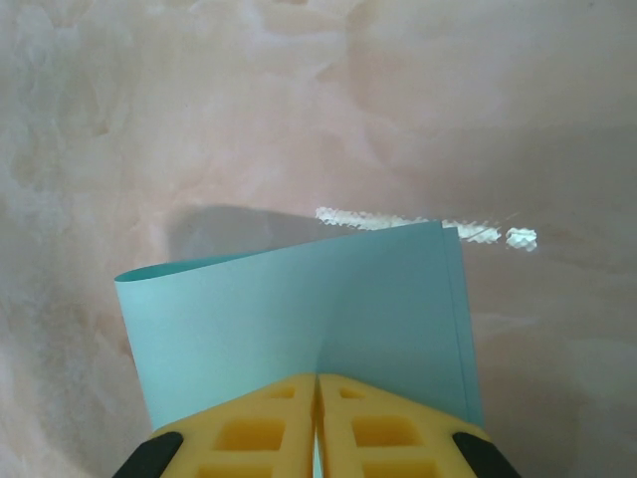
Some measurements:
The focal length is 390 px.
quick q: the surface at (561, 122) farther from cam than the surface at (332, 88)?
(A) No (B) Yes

(A) No

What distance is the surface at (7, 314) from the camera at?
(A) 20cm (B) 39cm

(A) 20cm

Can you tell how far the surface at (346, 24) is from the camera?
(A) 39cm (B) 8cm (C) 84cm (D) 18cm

(B) 8cm

